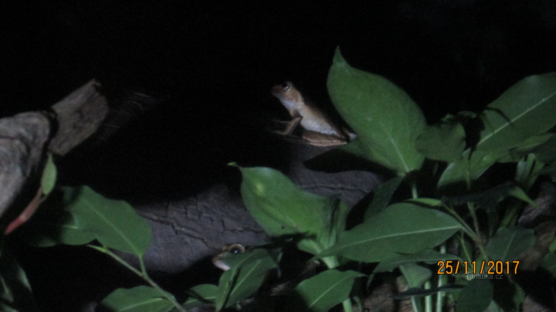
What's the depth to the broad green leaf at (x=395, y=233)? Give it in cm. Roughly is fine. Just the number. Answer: 51
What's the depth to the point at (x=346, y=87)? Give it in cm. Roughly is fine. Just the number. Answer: 54
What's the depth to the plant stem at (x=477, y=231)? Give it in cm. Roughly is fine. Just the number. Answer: 50
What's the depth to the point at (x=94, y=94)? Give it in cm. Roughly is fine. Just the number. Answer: 50
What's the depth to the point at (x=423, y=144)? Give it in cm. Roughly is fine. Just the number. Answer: 51
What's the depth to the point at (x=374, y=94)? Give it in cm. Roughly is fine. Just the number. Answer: 54
